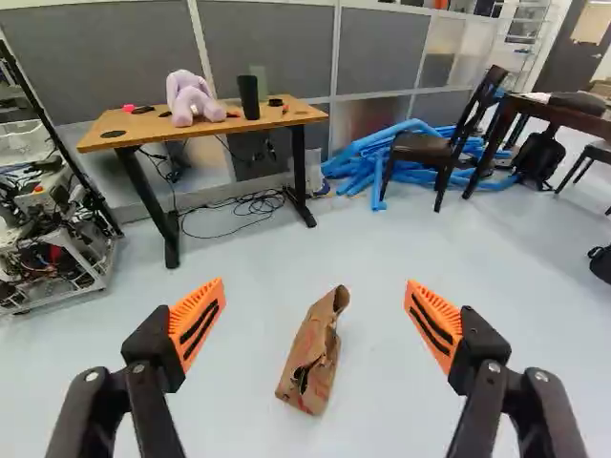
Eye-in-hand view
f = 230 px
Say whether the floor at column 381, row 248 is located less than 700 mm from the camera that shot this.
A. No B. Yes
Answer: A. No
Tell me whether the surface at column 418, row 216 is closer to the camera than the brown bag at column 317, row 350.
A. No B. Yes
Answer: A. No
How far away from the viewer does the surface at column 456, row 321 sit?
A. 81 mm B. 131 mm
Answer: B. 131 mm
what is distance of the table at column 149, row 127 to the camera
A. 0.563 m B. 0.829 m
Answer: B. 0.829 m
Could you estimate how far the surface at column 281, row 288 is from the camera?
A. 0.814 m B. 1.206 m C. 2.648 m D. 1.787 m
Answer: B. 1.206 m
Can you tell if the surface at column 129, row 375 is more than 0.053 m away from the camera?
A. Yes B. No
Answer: A. Yes
